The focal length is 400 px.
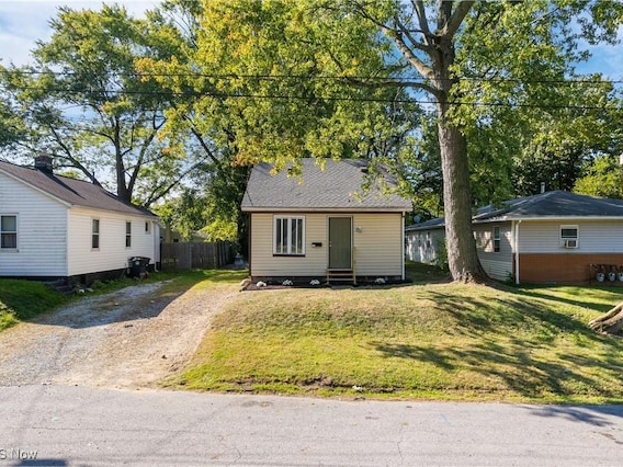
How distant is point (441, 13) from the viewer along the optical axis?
11.7 metres

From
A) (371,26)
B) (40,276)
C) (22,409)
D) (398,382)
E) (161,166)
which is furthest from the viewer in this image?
(161,166)

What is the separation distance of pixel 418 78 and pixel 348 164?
579 cm

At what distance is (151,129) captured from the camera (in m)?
26.4

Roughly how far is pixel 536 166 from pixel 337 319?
2837 centimetres

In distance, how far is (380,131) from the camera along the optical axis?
46.3 feet

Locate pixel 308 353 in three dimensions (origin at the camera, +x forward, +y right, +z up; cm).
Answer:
(729, -4, -220)

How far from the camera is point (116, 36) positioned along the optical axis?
2474cm

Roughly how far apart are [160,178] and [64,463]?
2817 cm

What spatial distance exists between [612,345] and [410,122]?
34.1 ft

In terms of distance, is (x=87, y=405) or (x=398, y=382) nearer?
(x=87, y=405)

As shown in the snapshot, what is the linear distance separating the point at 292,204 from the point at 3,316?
8.37m

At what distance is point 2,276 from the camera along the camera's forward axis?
44.0 ft

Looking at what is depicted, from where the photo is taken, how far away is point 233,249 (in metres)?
27.1

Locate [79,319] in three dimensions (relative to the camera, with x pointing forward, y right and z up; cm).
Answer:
(1014, -576, -214)

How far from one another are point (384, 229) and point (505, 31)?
7077 mm

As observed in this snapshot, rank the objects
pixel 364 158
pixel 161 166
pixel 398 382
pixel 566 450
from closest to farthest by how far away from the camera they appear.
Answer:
1. pixel 566 450
2. pixel 398 382
3. pixel 364 158
4. pixel 161 166

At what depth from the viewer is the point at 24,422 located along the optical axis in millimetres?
4679

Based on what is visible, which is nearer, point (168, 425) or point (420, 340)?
point (168, 425)

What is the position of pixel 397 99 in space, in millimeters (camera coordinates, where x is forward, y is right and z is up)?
(13907, 3043, 4732)

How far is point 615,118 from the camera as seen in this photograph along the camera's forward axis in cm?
814

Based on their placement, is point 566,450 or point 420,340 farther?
point 420,340

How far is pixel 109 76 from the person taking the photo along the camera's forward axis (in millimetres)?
24835
